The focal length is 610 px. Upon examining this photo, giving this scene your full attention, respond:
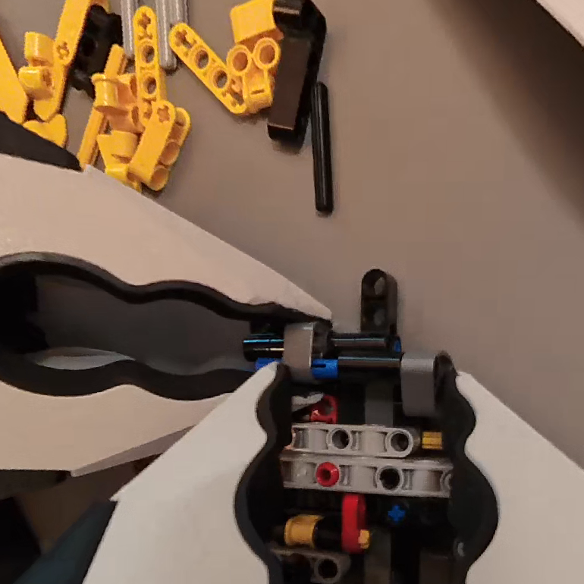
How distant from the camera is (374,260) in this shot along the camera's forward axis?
17.1 cm

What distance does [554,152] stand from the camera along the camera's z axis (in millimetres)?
152

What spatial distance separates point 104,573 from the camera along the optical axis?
79mm

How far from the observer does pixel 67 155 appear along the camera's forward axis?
0.475 ft

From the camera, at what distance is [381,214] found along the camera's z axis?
0.17 meters

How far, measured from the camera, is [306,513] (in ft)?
0.50
